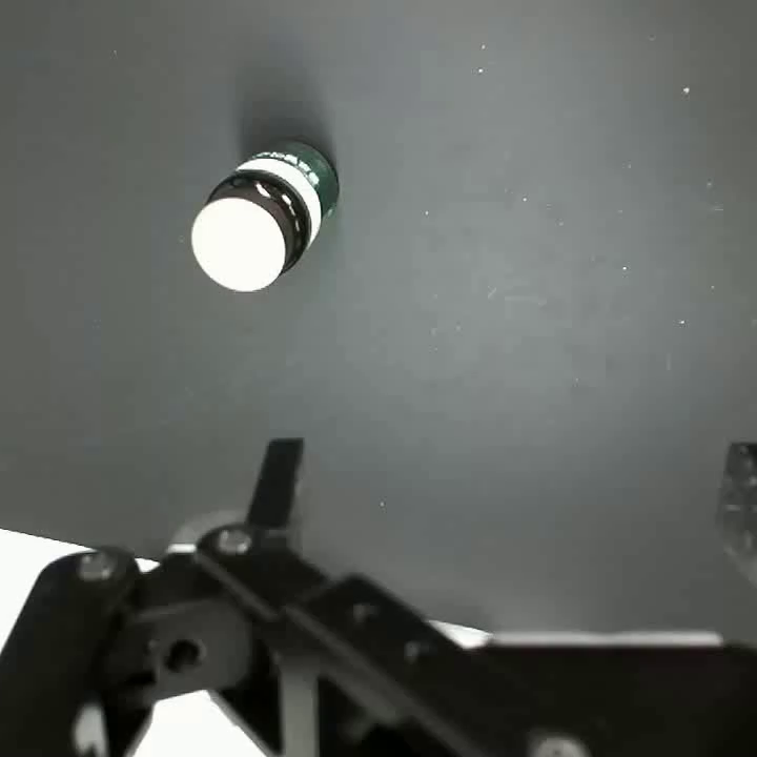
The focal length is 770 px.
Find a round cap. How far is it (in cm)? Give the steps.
Pixel: (237, 232)
Endpoints: (196, 216), (281, 273)
Apparent size = √((281 - 196)² + (273 - 216)²) = 102 px
Physical size ≈ 5.6 cm
Depth = focal length · physical size / apparent size = 770 · 5.6 / 102 = 42.3 cm
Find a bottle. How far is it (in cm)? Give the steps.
Pixel: (269, 206)
Endpoints: (227, 177), (302, 252)
Apparent size = √((302 - 227)² + (252 - 177)²) = 106 px
Physical size ≈ 5.9 cm
Depth = focal length · physical size / apparent size = 770 · 5.9 / 106 = 42.9 cm
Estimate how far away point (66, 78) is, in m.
0.517
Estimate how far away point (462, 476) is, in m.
0.640
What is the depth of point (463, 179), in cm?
50.7
